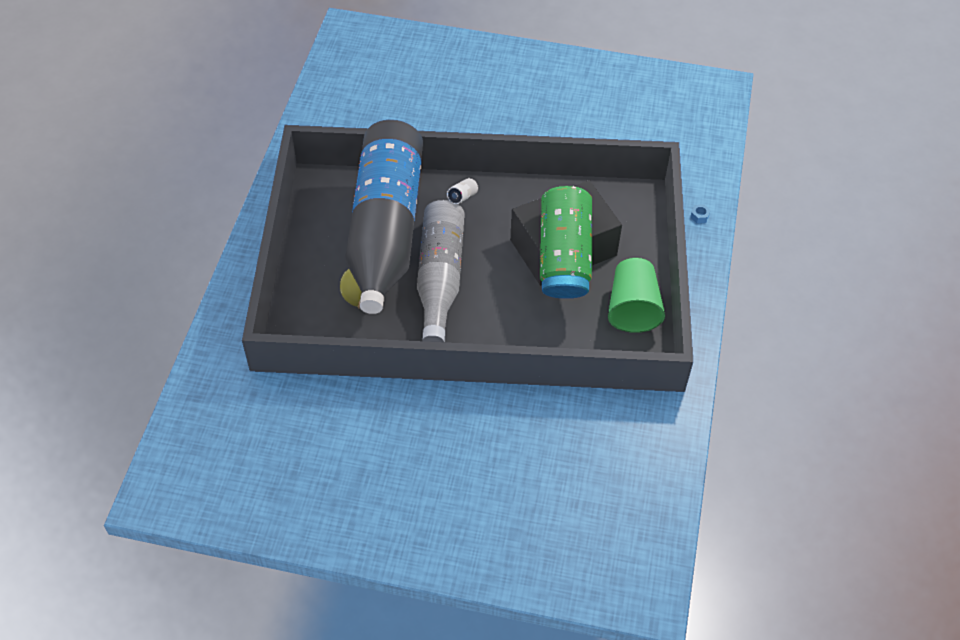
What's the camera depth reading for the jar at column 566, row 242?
1.65 meters
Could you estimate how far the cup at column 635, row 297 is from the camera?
1.65 meters
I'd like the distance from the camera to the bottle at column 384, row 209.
1.66 meters
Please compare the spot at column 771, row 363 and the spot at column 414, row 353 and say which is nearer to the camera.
The spot at column 414, row 353
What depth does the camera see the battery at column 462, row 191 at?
1.76 meters
